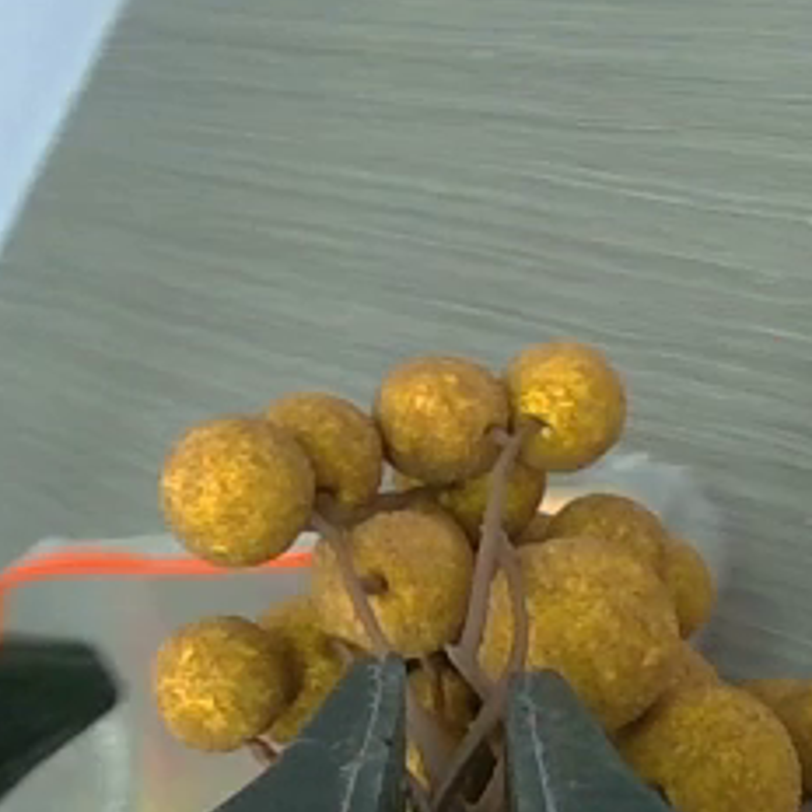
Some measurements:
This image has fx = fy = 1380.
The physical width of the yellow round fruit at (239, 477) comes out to 2.2 cm.
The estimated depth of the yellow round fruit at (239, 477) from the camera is 19.8 cm.
